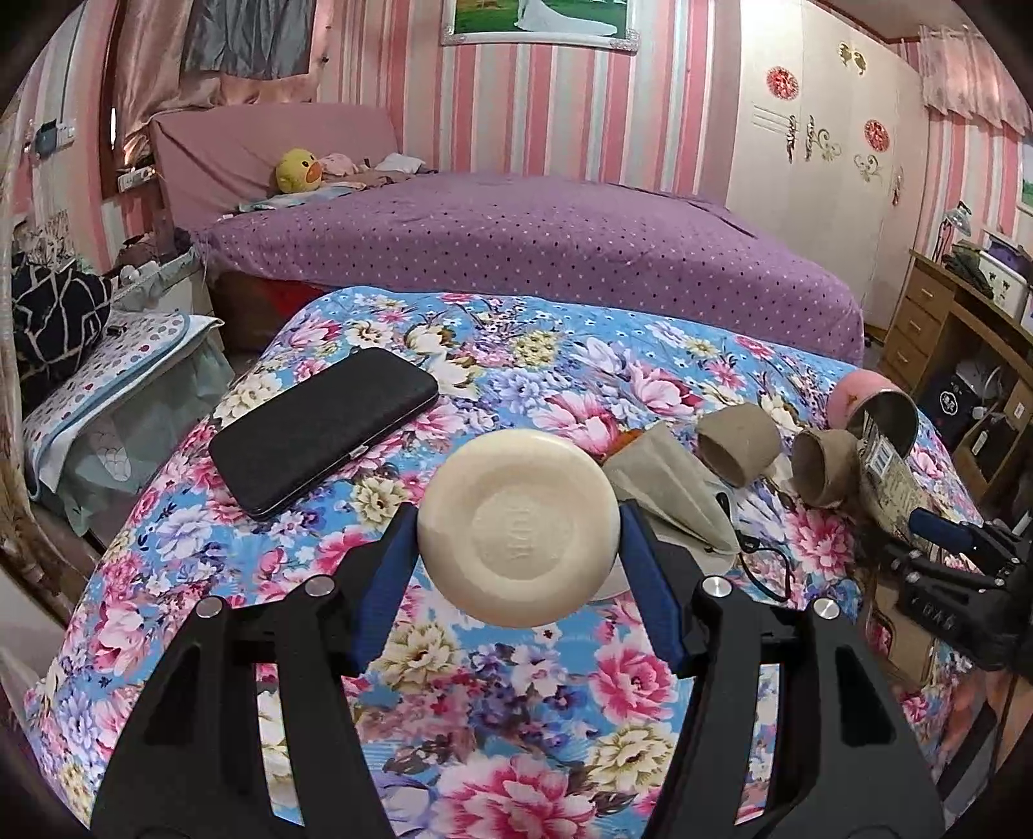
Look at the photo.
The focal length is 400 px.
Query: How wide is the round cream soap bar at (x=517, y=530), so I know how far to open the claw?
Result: 5.6 cm or so.
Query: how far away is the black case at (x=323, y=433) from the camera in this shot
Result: 21.9 cm.
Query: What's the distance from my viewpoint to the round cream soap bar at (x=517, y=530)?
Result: Looks like 10.3 cm.
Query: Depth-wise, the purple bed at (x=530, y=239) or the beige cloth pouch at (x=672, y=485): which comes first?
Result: The beige cloth pouch is closest.
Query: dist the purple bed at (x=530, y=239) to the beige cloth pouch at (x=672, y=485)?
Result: The distance is about 79.3 cm.
